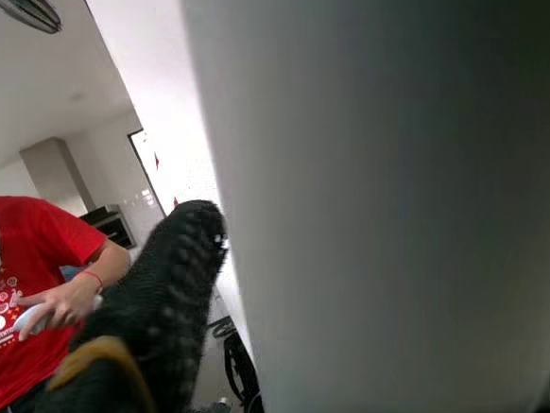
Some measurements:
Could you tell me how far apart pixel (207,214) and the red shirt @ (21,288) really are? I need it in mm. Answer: 1016 millimeters
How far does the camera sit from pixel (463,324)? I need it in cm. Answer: 4.9 centimeters
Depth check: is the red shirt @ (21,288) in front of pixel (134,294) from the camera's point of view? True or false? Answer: false
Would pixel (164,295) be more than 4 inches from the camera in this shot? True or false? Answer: false
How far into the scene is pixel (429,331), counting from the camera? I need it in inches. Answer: 1.9 inches
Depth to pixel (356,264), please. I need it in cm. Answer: 4.8 centimeters
